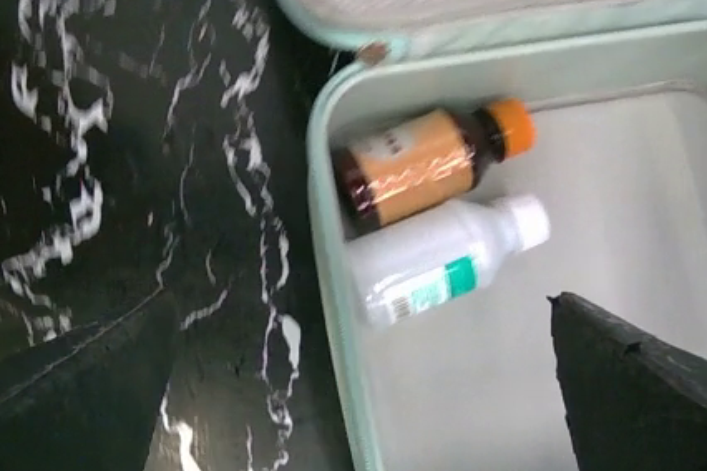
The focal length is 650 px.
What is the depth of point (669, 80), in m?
0.359
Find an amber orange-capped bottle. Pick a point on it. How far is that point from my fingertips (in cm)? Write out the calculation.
Where the fingertips would meet: pixel (359, 307), depth ≈ 14.9 cm
Amber orange-capped bottle: pixel (422, 163), depth ≈ 30.2 cm
Forward = object depth - fingertip depth = 30.2 - 14.9 = 15.3 cm
Right of the fingertips ≈ 2.7 cm
Down from the fingertips ≈ -4.7 cm
Distance = √(forward² + right² + down²) = √(15.3² + 2.7² + (-4.7)²) = 16.2 cm
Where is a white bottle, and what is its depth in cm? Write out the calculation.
Position in the image: (440, 254)
Edges: (433, 209), (467, 292)
Apparent size = √((467 - 433)² + (292 - 209)²) = 90 px
True size ≈ 4.2 cm
Distance = focal length · true size / apparent size = 650 · 4.2 / 90 = 30.3 cm
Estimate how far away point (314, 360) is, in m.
0.332
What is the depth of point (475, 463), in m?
0.322
